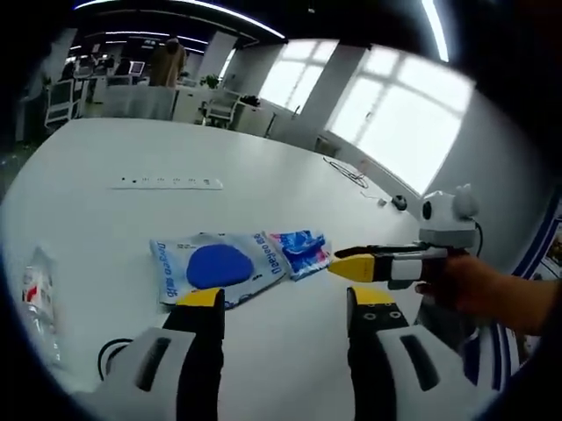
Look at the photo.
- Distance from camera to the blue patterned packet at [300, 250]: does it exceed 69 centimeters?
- No.
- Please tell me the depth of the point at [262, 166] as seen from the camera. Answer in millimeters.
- About 712 millimeters.
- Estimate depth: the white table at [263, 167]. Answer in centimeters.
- Roughly 71.2 centimeters.
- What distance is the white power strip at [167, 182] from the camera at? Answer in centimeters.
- It's about 37.9 centimeters away.
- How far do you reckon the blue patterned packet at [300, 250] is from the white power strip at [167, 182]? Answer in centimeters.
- Looks like 35.0 centimeters.
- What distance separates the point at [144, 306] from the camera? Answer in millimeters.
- 163 millimeters from the camera.
